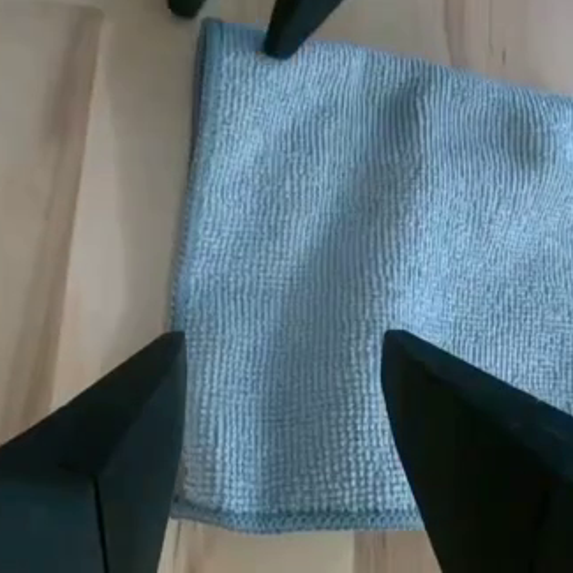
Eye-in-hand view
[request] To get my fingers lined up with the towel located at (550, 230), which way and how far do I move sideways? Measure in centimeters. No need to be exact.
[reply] 10 right
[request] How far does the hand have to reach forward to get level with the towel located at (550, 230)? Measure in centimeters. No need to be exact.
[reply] 10
